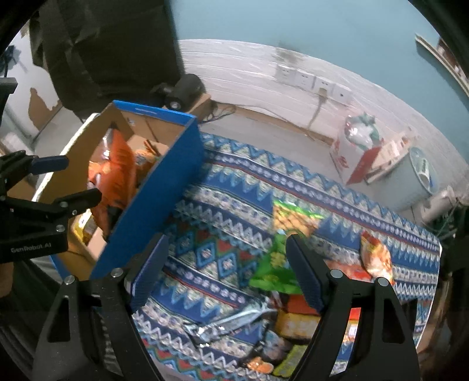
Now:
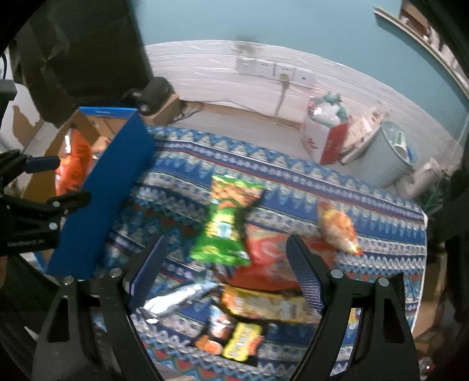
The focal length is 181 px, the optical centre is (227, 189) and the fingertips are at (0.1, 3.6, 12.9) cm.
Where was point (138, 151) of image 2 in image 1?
[189, 162]
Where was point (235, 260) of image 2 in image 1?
[294, 288]
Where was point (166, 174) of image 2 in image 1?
[220, 193]
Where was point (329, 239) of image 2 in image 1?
[370, 269]
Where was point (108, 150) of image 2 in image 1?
[163, 160]
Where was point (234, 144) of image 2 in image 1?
[292, 167]
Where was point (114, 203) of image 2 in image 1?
[158, 218]
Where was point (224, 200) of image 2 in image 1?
[290, 230]
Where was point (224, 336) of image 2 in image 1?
[278, 357]
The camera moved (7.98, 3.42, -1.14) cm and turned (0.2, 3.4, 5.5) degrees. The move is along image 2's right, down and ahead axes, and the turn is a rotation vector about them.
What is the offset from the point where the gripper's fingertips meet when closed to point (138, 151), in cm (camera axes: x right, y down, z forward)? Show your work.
Match in image 1: (189, 162)
Lens distortion: too large to triangulate
Depth ≈ 29.3 cm
Right of the camera ≈ -16.0 cm
Down from the camera ≈ -6.8 cm
Offset = (right, down, depth) − fingertips = (-16.0, -6.8, 29.3) − (0.1, 3.6, 12.9) = (-16.1, -10.4, 16.4) cm
Between the fingers? no
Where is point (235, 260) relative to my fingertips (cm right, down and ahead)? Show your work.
Match in image 1: (294, 288)
Lens distortion: too large to triangulate
Depth ≈ 21.7 cm
Right of the camera ≈ 1.0 cm
Down from the camera ≈ 8.9 cm
Offset = (right, down, depth) − fingertips = (1.0, 8.9, 21.7) − (0.1, 3.6, 12.9) = (0.9, 5.3, 8.8) cm
Between the fingers? no
